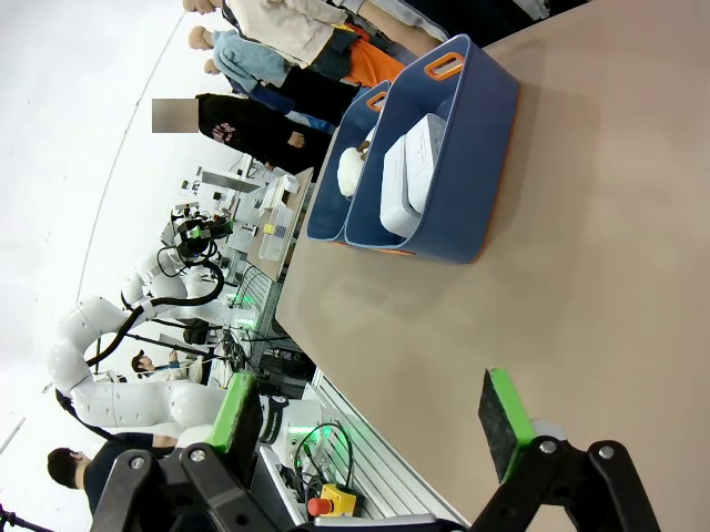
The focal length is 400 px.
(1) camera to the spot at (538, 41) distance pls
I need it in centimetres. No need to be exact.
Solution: About 43 cm from the camera.
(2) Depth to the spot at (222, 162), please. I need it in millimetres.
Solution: It's roughly 5244 mm from the lens.
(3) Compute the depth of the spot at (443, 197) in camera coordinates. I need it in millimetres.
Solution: It's about 399 mm away.
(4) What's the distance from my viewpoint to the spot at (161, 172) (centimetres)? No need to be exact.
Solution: 487 cm or so.
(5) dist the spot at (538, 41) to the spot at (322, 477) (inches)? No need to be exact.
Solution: They're about 39 in apart.
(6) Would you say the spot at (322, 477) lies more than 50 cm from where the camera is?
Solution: Yep.
